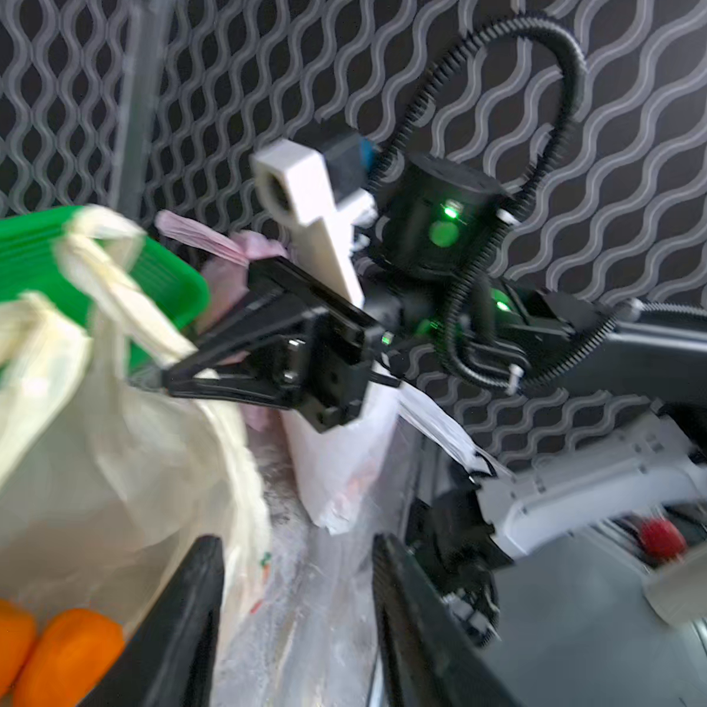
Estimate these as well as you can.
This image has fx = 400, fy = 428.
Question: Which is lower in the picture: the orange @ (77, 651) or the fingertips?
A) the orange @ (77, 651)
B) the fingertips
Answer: A

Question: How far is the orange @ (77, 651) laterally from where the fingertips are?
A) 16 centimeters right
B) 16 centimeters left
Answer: B

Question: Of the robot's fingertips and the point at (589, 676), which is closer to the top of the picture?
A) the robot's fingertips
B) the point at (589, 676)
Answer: A

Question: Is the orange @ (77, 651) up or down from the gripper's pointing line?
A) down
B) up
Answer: A

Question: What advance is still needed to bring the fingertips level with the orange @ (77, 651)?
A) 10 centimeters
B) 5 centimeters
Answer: A

